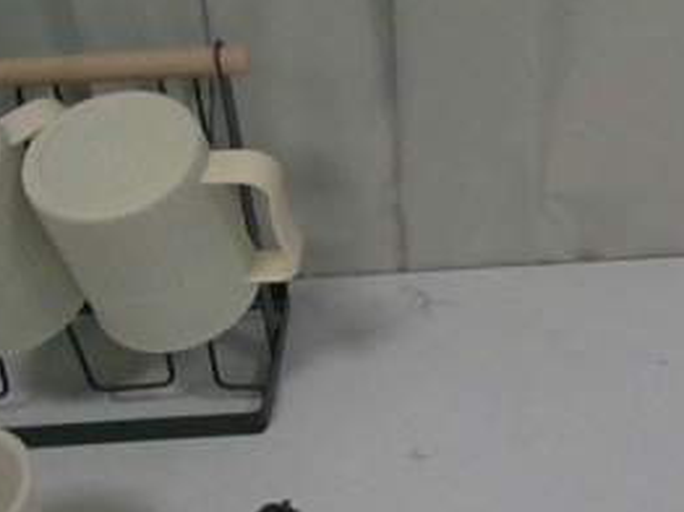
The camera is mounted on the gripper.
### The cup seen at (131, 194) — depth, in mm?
That's 419 mm.

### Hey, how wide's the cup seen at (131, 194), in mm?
About 93 mm, judging by the image.

